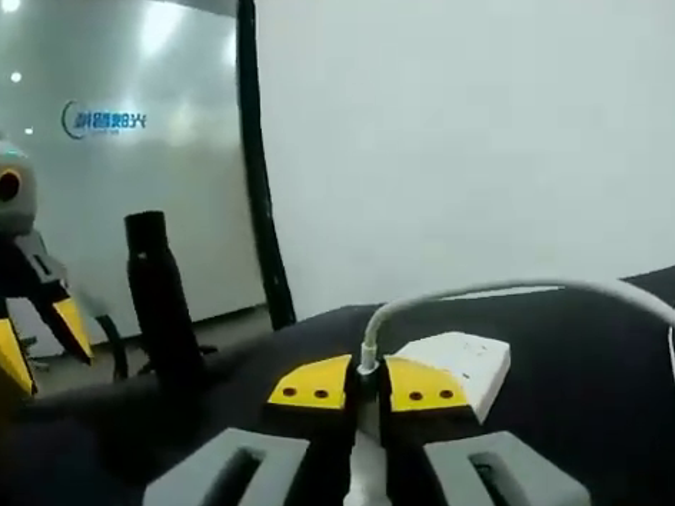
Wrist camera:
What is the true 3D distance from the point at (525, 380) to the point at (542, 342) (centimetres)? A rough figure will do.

7

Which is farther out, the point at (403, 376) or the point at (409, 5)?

point at (409, 5)

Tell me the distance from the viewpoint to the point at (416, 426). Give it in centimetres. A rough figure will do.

7

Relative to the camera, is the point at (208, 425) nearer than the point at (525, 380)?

No

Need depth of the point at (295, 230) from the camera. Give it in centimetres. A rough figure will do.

76

